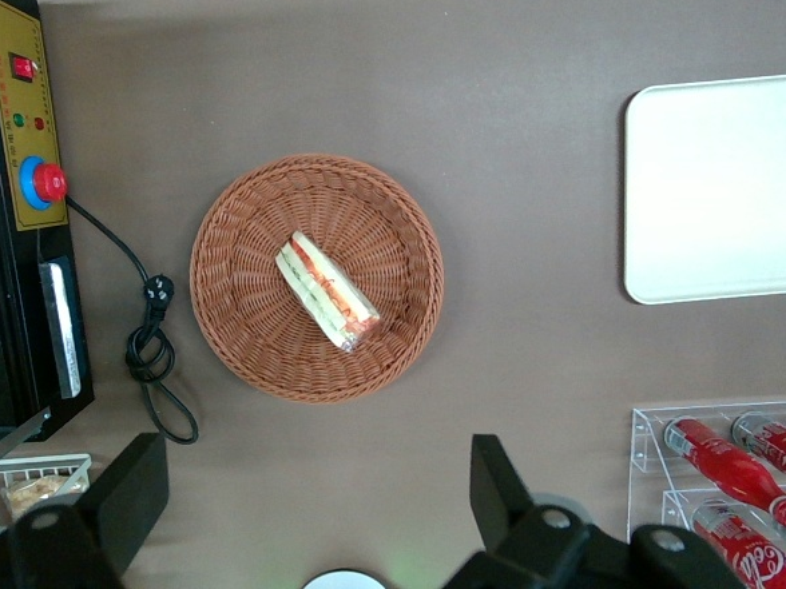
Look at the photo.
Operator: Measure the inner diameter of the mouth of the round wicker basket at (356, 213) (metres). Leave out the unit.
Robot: 0.274
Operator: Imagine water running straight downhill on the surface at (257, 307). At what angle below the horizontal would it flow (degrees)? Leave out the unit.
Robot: 1
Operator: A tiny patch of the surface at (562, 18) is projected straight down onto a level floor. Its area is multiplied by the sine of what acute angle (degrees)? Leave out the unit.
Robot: 90
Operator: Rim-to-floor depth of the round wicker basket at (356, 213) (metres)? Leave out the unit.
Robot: 0.044
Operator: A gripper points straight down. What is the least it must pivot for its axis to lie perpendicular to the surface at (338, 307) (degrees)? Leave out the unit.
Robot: 40
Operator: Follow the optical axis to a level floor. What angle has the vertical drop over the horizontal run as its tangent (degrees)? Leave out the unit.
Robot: 77
